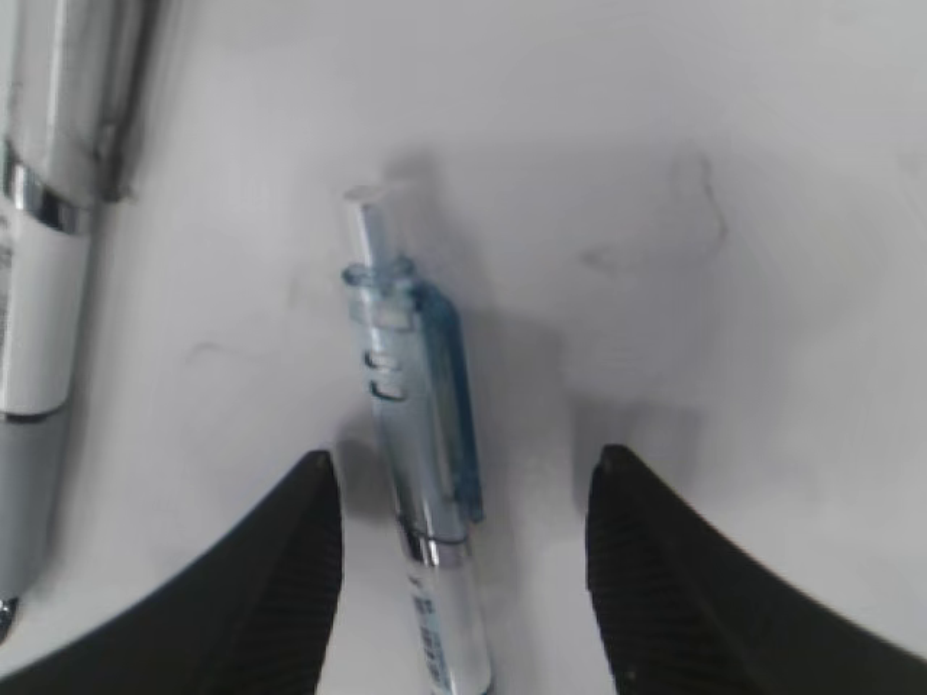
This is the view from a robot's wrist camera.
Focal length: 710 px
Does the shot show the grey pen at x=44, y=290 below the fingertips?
no
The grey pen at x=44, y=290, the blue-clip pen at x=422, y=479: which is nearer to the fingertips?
blue-clip pen
